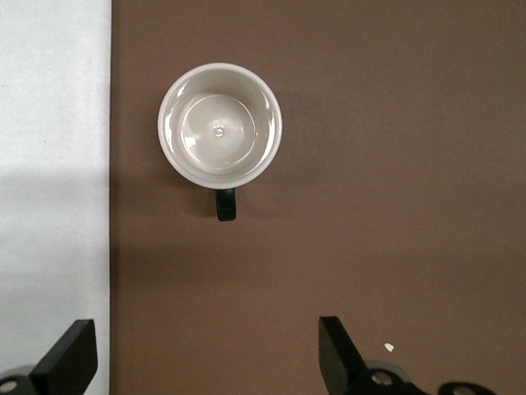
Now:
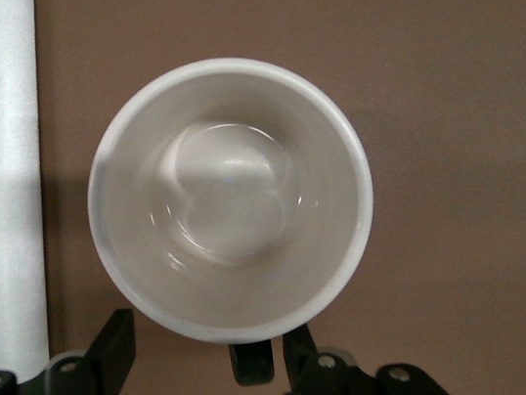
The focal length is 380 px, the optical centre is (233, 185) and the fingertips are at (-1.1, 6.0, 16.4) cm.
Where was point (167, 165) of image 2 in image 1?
[184, 117]
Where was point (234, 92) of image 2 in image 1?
[223, 77]
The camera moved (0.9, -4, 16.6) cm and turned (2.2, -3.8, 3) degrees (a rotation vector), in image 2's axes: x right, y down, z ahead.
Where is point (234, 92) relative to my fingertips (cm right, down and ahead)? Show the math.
Match in image 1: (223, 77)
Lens distortion: small
With the camera's turn undone = (223, 77) rotated by (-2.2, 3.8, -3) degrees = (243, 93)
Parallax in x = 243 − 234 = 9 px, too small to triangulate
Depth ≈ 16.0 cm
Right of the camera = (x − centre x) × depth / focal length = (234 − 233) × 16.0 / 380 = 0.0 cm
Down from the camera = (y − centre y) × depth / focal length = (92 − 185) × 16.0 / 380 = -3.9 cm
Offset = (right, down, depth) − fingertips = (0.0, -3.9, 16.0) − (-1.1, 6.0, 16.4) = (1.1, -9.9, -0.4) cm
If I closed now, would that point be between the fingertips? no
